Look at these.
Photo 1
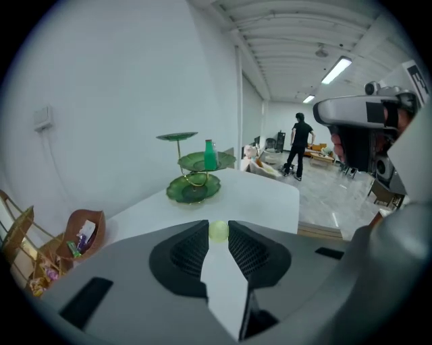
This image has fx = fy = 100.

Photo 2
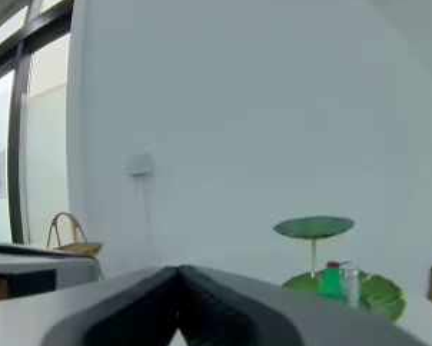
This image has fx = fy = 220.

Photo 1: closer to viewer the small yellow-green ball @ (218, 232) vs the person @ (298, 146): The small yellow-green ball
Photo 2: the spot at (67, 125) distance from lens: 83 cm
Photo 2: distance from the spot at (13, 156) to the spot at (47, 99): 55 cm
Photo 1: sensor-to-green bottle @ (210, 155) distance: 31 cm
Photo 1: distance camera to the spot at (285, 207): 36 cm
